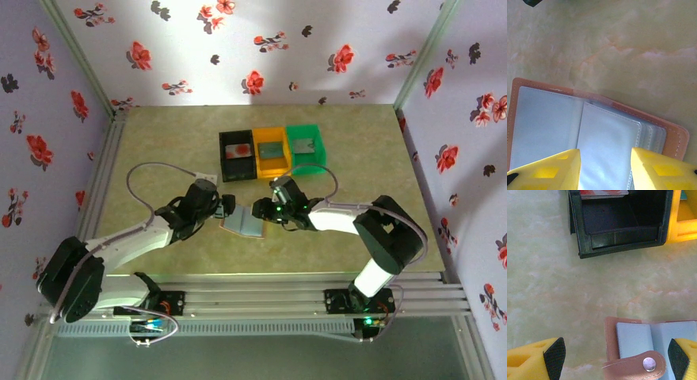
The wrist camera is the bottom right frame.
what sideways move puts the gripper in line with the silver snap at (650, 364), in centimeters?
right: 2.7cm

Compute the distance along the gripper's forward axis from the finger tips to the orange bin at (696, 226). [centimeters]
17.5cm

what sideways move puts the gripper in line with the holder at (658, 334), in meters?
right: 0.049m

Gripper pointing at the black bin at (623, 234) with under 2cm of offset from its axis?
no

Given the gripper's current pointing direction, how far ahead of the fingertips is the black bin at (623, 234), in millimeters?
130mm

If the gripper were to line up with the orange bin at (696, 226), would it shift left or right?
right

